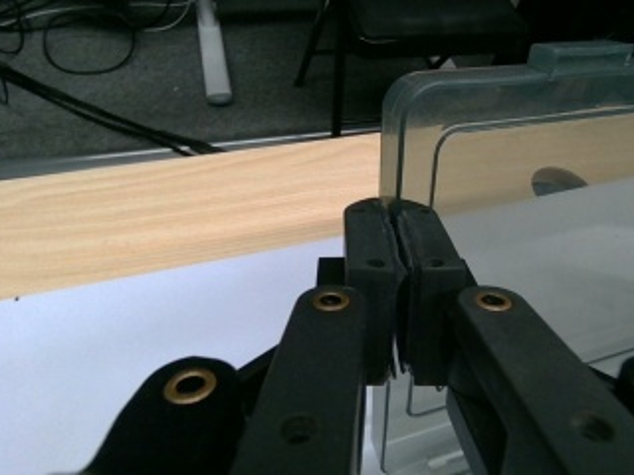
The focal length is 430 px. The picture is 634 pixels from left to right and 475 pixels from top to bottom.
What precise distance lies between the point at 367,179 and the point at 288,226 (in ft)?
0.227

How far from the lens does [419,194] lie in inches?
4.46

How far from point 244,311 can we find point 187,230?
0.077 meters

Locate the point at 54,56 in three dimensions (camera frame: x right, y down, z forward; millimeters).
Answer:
(-768, -535, 1340)

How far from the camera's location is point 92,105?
4.055ft

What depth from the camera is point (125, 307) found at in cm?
21.7

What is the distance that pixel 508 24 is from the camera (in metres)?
0.874

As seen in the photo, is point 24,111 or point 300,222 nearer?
point 300,222

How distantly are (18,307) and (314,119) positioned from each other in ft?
3.734

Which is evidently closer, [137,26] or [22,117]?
[22,117]

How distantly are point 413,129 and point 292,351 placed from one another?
0.063 m

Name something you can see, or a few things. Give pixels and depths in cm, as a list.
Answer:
- lid (611, 198): 13.9 cm

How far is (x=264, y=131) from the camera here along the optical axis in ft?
4.048

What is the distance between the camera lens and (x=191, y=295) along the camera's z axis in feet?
0.730

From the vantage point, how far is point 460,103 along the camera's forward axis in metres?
0.101

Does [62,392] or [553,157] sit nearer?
[553,157]

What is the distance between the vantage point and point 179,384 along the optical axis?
0.207ft

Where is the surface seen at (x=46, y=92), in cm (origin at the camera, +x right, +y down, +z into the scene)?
(-73.7, -40.0, 124.9)
